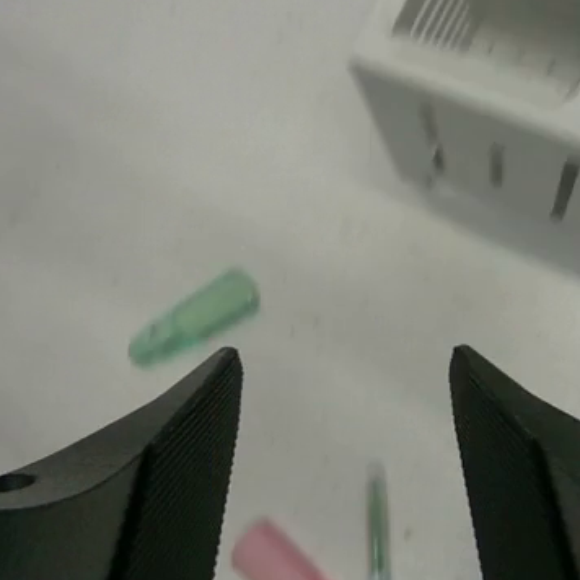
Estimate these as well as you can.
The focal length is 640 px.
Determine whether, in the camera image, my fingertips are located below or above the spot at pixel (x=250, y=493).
Above

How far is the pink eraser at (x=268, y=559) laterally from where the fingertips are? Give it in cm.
Left: 4 centimetres

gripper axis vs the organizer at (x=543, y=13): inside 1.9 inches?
No

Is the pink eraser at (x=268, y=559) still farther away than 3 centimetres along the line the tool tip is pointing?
No

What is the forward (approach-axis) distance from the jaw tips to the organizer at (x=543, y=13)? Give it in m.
0.21 metres

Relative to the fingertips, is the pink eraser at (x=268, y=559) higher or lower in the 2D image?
Lower

